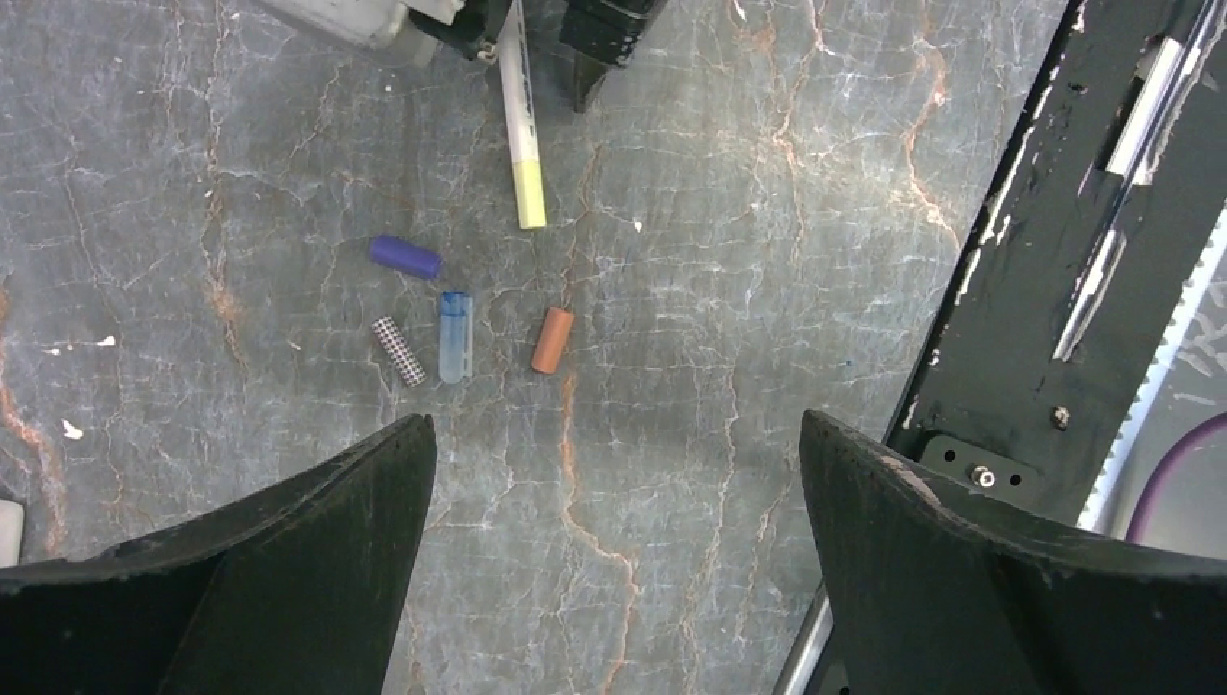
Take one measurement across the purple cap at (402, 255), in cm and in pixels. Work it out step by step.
Real size: about 3.2 cm
Edge pixels: (370, 245), (439, 268)
Size in the image = sqrt((439 - 370)^2 + (268 - 245)^2) = 73 px
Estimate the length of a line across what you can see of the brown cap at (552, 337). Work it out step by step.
Real size: about 3.1 cm
Edge pixels: (542, 371), (562, 310)
Size in the image = sqrt((562 - 542)^2 + (371 - 310)^2) = 64 px
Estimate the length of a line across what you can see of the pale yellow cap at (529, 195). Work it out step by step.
Real size: about 3.1 cm
Edge pixels: (525, 161), (533, 228)
Size in the image = sqrt((533 - 525)^2 + (228 - 161)^2) = 67 px
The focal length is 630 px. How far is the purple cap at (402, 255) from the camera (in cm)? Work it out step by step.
Depth = focal length * real size / size in the image = 630 * 3.2 / 73 = 27.6 cm
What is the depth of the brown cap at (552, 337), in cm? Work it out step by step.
Depth = focal length * real size / size in the image = 630 * 3.1 / 64 = 30.5 cm
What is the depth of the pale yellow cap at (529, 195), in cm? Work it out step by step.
Depth = focal length * real size / size in the image = 630 * 3.1 / 67 = 29.1 cm
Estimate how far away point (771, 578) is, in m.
0.34
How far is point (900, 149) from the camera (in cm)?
30.8
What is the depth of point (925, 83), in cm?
30.5
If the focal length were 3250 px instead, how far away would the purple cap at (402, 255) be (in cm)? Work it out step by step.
Depth = focal length * real size / size in the image = 3250 * 3.2 / 73 = 142.5 cm
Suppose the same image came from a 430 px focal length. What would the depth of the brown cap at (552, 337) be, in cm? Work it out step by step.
Depth = focal length * real size / size in the image = 430 * 3.1 / 64 = 20.8 cm
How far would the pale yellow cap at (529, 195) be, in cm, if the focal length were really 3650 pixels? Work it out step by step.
Depth = focal length * real size / size in the image = 3650 * 3.1 / 67 = 168.9 cm
